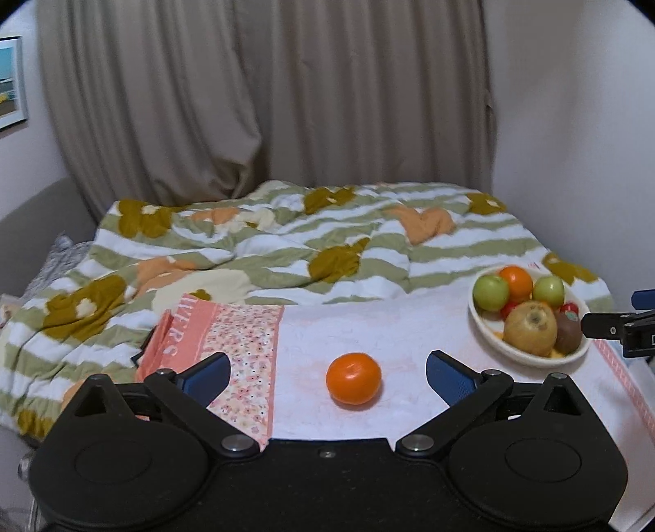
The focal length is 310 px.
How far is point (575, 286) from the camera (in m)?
0.526
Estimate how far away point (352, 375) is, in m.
0.299
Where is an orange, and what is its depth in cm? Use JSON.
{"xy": [353, 377], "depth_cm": 29.7}
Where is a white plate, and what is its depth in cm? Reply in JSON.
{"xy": [492, 318], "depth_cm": 37.7}
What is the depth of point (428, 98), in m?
1.188
